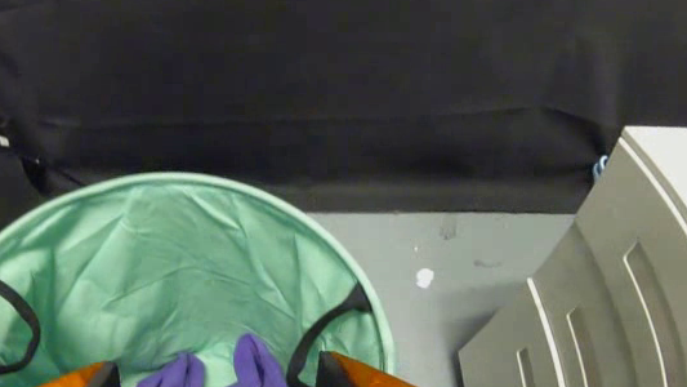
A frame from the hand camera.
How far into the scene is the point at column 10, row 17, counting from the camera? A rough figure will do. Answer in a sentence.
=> Seen from the camera, the point at column 10, row 17 lies at a depth of 591 mm.
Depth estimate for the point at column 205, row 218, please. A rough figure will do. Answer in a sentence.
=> The distance from the camera to the point at column 205, row 218 is 417 mm.
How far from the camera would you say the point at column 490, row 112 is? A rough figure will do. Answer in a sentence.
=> Seen from the camera, the point at column 490, row 112 lies at a depth of 1039 mm.
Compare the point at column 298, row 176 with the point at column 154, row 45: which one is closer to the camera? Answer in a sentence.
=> Between the point at column 154, row 45 and the point at column 298, row 176, the nearer to the camera turns out to be the point at column 154, row 45.
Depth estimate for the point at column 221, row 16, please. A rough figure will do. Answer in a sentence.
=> The camera depth at the point at column 221, row 16 is 722 mm.
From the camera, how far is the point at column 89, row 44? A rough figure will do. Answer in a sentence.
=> Measured from the camera, the point at column 89, row 44 is 715 mm away.
